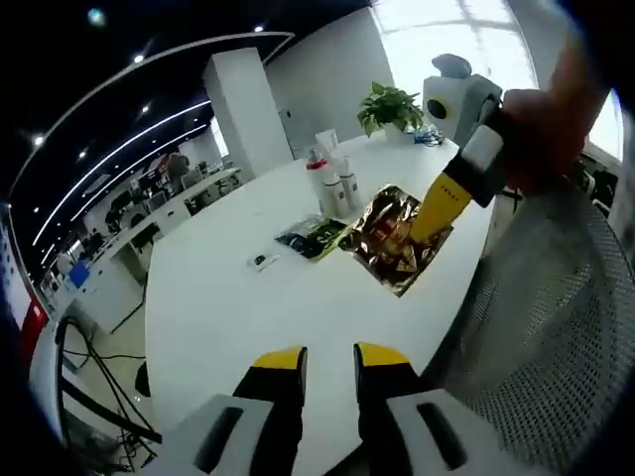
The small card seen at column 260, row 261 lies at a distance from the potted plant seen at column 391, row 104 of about 102.9 cm.
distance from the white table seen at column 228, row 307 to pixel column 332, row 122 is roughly 323.7 cm
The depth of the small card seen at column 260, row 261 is 40.5 cm.
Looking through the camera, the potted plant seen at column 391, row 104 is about 87.1 cm away.
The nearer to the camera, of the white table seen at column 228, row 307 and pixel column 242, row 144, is the white table seen at column 228, row 307.
